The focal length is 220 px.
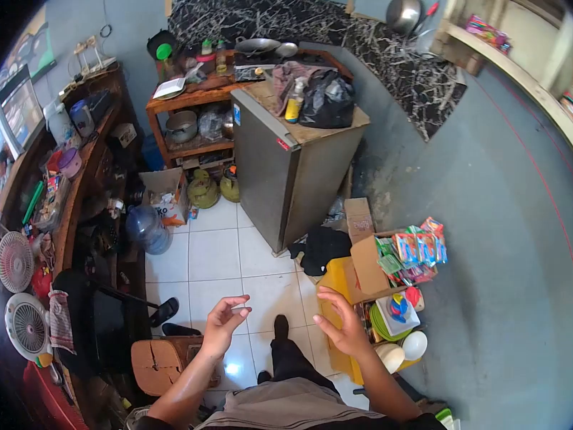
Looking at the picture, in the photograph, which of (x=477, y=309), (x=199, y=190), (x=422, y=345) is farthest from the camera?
(x=199, y=190)

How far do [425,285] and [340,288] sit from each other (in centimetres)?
46.8

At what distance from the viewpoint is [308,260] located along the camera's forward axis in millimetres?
1499

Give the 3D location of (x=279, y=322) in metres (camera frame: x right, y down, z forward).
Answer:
(-0.055, 0.728, 1.378)

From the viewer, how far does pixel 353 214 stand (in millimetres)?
1449

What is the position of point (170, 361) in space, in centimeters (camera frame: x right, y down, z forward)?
(-55.7, 66.9, 74.7)

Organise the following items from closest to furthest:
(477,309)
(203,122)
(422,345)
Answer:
(477,309) < (422,345) < (203,122)

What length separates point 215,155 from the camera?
65.50 inches

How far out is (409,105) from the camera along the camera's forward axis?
0.960m

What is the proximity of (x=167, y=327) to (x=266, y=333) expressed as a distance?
28.53 inches

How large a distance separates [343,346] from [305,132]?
688mm

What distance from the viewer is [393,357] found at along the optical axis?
0.754 m

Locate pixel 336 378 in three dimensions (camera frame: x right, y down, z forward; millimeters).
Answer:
(333, 1152, 1208)

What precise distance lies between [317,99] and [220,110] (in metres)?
1.040

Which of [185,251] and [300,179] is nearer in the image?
[300,179]

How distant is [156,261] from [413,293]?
181.9 cm

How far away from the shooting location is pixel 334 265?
1.161 meters

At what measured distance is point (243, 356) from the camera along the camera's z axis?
4.073ft

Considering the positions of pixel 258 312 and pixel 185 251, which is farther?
pixel 185 251

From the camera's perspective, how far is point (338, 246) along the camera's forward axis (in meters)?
1.641

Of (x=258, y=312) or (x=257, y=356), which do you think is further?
(x=258, y=312)

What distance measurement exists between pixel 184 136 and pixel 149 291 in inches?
48.05

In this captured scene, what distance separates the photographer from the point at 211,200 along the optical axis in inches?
67.21
